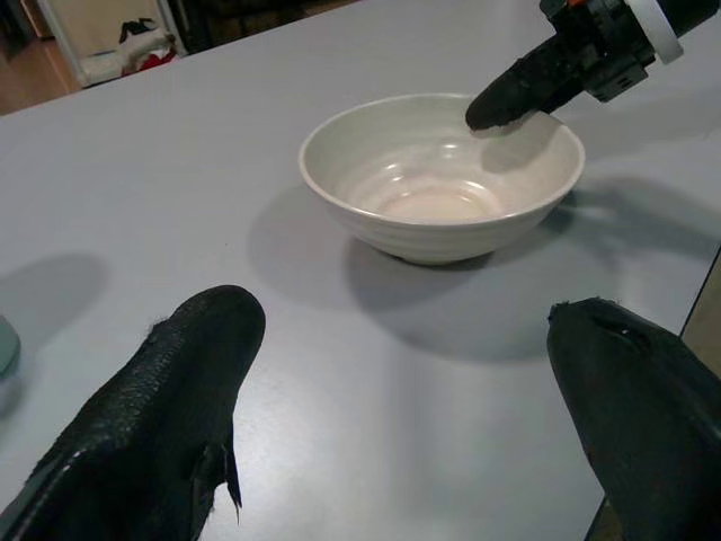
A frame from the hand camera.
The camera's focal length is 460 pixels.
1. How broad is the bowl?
6 in.
